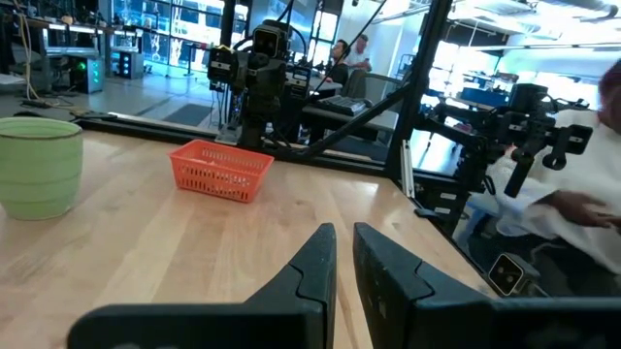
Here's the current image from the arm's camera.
The camera sees the green cup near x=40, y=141 at a depth of 12.7 inches.
The approach-axis offset between the TCP and the orange bin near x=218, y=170 is 14.2 inches.
For the fingers to line up with the green cup, the hand should shift 11.6 inches to the left.
Seen from the wrist camera, the orange bin is offset from the fingertips by 6.1 inches to the left.
